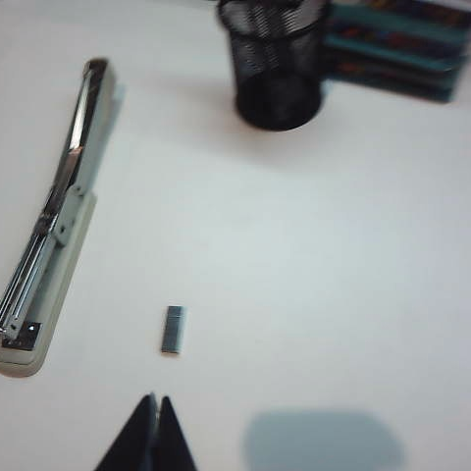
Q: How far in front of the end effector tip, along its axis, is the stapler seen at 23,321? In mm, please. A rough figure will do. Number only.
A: 176
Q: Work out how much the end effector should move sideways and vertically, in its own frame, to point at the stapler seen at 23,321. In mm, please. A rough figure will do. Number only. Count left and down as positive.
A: 120, 139
